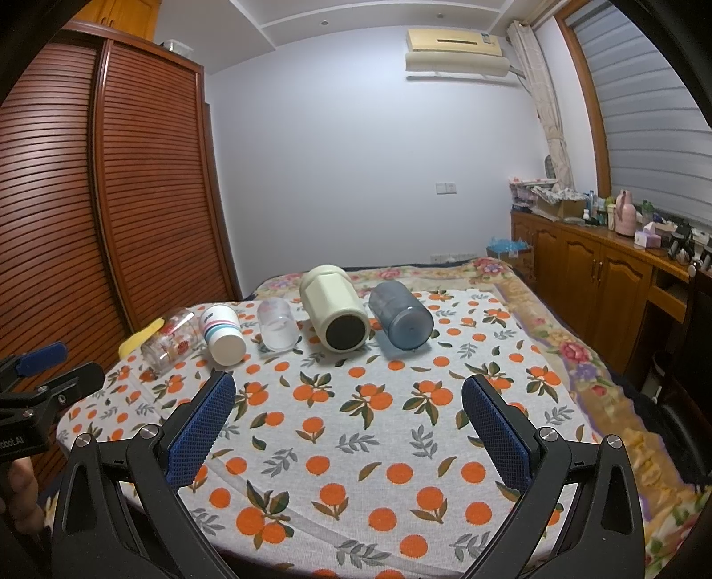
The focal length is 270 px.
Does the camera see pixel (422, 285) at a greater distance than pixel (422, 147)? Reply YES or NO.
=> NO.
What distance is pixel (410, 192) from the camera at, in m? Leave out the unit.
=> 2.09
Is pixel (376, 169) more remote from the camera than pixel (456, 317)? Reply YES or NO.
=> YES.
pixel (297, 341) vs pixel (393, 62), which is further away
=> pixel (393, 62)
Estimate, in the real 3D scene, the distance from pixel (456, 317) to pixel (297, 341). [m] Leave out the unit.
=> 0.25
